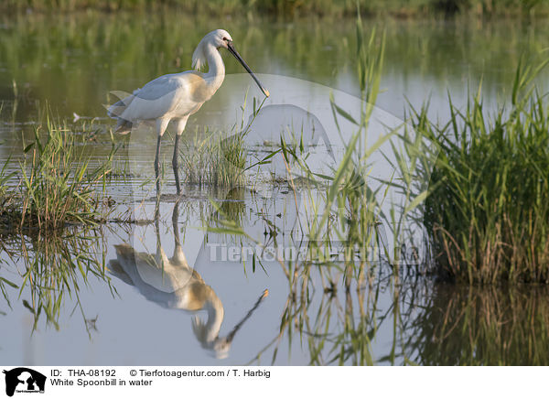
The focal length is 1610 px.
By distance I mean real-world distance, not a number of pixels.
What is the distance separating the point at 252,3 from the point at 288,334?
38488 millimetres

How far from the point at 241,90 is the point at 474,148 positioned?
17277 mm

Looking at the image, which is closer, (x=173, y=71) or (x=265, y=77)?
(x=265, y=77)

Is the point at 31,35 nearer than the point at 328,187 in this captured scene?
No

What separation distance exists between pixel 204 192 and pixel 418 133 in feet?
17.4

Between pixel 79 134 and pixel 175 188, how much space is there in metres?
3.27

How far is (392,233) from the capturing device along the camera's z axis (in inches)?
409

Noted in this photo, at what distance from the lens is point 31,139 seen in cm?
1786

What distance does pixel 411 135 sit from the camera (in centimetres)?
1059

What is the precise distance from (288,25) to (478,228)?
1427 inches

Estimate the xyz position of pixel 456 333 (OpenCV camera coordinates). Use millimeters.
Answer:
(918, 677, 8125)

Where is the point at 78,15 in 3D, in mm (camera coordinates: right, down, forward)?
(-5835, -5481, 47812)

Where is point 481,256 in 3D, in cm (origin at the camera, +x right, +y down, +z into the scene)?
(116, 32, 900)

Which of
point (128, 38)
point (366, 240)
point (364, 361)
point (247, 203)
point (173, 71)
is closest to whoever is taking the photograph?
point (364, 361)

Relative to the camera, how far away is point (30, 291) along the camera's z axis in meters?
9.16

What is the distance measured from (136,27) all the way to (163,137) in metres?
23.7

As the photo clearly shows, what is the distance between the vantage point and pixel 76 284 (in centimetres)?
944

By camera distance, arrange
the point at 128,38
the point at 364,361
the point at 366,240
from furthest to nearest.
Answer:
the point at 128,38 > the point at 366,240 > the point at 364,361

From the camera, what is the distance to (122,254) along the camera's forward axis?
10477 millimetres

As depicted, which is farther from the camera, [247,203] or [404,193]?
[247,203]

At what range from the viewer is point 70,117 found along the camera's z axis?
21047mm

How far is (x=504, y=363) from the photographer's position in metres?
7.47

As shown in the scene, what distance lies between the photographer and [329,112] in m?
21.7
